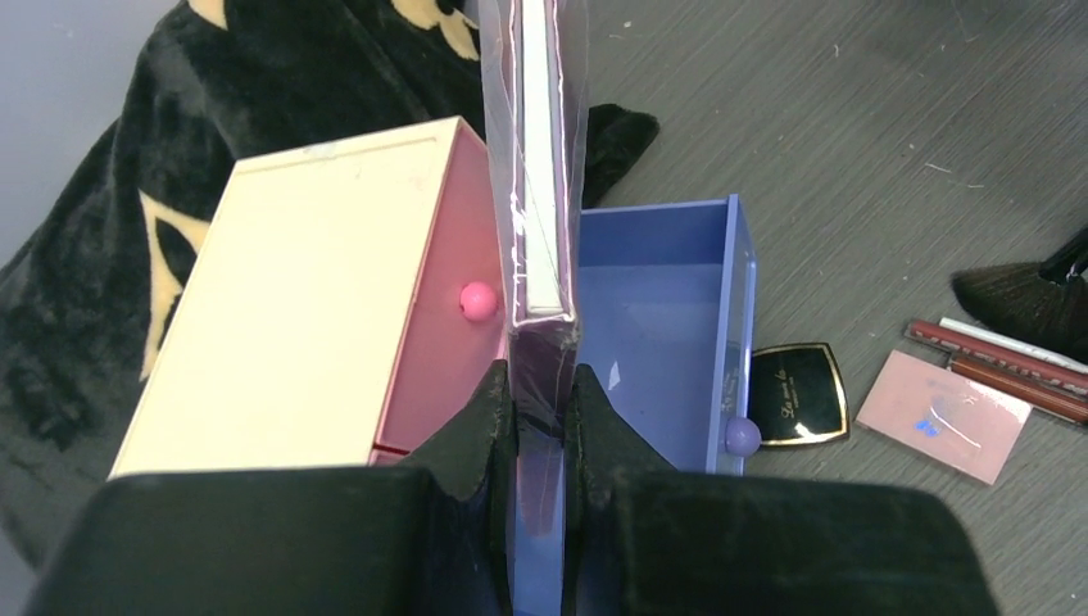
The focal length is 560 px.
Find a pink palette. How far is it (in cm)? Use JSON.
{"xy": [942, 413], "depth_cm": 32.2}
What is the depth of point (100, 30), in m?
0.447
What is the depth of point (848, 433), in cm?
33.8
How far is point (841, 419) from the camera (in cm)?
34.1
